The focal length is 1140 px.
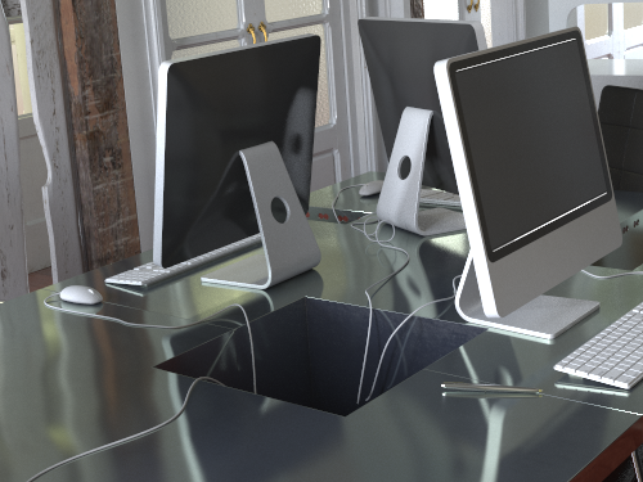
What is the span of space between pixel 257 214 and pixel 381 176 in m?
1.05

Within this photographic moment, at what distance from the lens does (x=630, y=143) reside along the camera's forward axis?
131 inches

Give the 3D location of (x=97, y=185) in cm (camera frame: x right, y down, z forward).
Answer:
(-69, -17, 345)

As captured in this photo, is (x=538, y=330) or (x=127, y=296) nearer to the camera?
(x=538, y=330)

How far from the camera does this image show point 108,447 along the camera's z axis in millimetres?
1630

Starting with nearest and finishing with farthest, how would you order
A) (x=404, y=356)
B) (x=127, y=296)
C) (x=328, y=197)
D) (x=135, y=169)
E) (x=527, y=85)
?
(x=527, y=85) → (x=404, y=356) → (x=127, y=296) → (x=328, y=197) → (x=135, y=169)

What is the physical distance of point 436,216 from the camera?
2.77m

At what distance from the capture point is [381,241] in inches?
103

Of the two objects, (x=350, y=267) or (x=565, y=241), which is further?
(x=350, y=267)

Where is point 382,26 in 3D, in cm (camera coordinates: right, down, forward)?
(15, -51, 271)

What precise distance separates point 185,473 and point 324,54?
306cm

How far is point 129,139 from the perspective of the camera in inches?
140

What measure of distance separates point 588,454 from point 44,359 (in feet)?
3.11

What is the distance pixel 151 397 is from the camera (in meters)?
1.80

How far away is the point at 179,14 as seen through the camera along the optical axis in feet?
12.3

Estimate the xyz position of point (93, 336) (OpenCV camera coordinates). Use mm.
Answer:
(-423, 177, 2098)

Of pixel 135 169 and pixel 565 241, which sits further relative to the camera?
pixel 135 169

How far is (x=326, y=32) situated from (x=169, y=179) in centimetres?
235

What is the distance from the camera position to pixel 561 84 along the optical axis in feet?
6.78

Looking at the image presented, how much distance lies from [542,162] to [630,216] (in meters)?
0.78

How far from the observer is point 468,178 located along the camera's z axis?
1802 mm

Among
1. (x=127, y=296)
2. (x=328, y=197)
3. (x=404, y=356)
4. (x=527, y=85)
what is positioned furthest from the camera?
(x=328, y=197)

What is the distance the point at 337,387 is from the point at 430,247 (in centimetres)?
44
